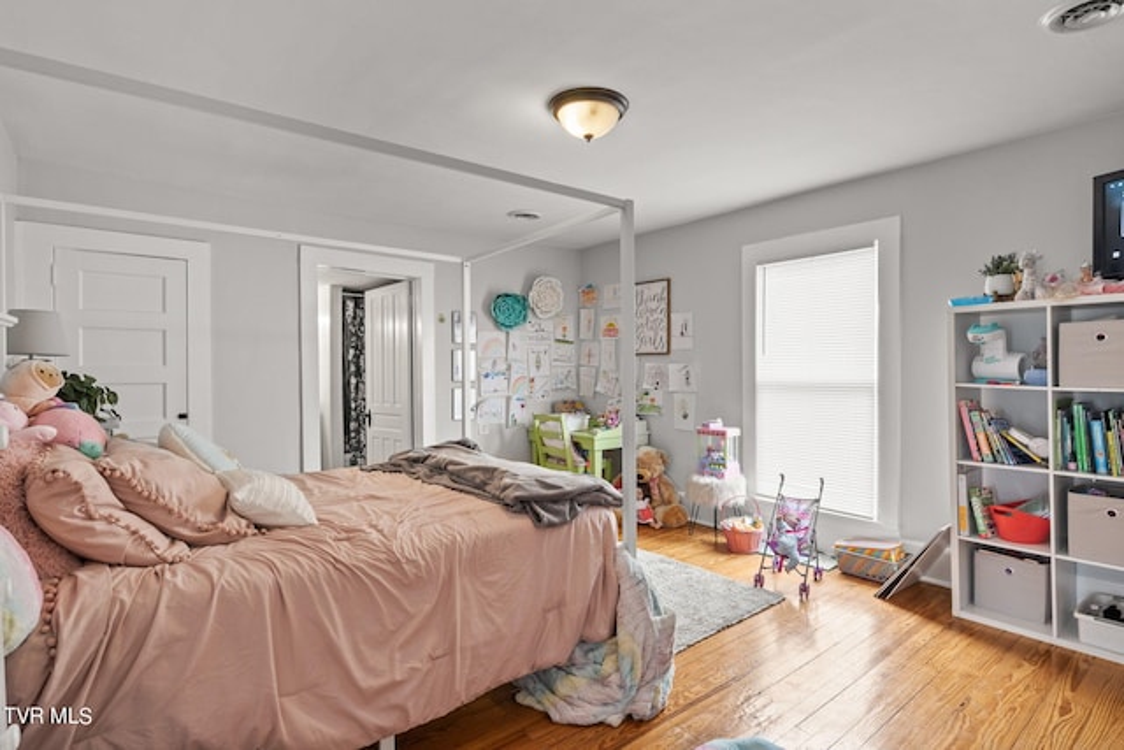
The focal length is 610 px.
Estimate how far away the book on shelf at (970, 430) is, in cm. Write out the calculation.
Edges: (965, 400), (973, 461)
Physical size ≈ 30.2 cm
Size in pixels = √((973 − 965)² + (461 − 400)²) = 62 px
Distance = focal length × physical size / size in pixels = 610 × 30.2 / 62 = 297.1 cm
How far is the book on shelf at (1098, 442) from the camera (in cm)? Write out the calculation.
Edges: (1095, 417), (1103, 474)
Physical size ≈ 24.4 cm
Size in pixels = √((1103 − 1095)² + (474 − 417)²) = 58 px
Distance = focal length × physical size / size in pixels = 610 × 24.4 / 58 = 256.6 cm
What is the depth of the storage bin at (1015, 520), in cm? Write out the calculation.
Edges: (990, 519), (1050, 520)
Physical size ≈ 27.8 cm
Size in pixels = √((1050 − 990)² + (520 − 519)²) = 60 px
Distance = focal length × physical size / size in pixels = 610 × 27.8 / 60 = 282.6 cm
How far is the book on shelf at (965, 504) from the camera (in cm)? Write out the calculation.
Edges: (963, 471), (966, 536)
Physical size ≈ 32.0 cm
Size in pixels = √((966 − 963)² + (536 − 471)²) = 65 px
Distance = focal length × physical size / size in pixels = 610 × 32.0 / 65 = 300.3 cm
